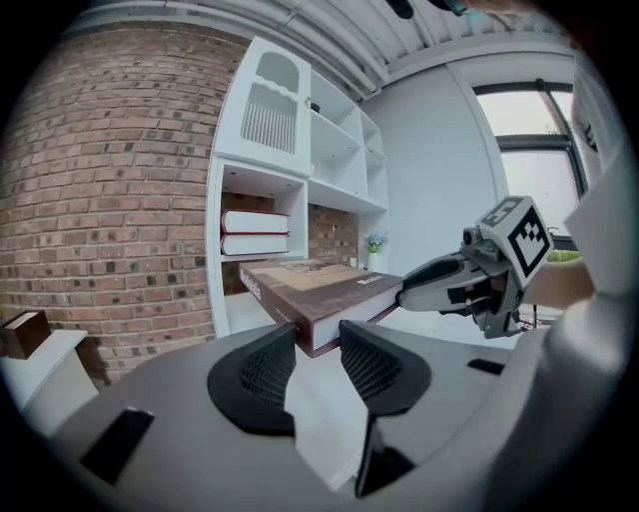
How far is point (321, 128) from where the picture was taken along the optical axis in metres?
0.590

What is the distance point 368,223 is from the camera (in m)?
1.078

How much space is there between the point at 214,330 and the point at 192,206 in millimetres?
538

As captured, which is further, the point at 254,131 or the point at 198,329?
the point at 198,329

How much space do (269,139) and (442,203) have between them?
0.997 metres

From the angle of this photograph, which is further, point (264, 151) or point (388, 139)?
point (388, 139)

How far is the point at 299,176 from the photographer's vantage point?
46.4 cm

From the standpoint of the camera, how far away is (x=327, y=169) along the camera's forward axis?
88.4 centimetres

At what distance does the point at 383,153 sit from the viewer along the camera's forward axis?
38.33 inches

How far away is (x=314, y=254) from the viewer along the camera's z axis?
927 millimetres

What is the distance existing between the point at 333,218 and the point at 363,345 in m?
1.001

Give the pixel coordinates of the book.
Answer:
(319, 285)

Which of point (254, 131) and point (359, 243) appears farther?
point (359, 243)

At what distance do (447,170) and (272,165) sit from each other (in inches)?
41.44

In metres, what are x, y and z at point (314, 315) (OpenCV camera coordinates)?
(-0.003, 0.045, 0.103)

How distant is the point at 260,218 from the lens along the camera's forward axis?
1.157ft

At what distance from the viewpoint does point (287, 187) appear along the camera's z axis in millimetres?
514

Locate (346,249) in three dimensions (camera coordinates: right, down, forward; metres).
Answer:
(0.220, -0.023, 1.153)
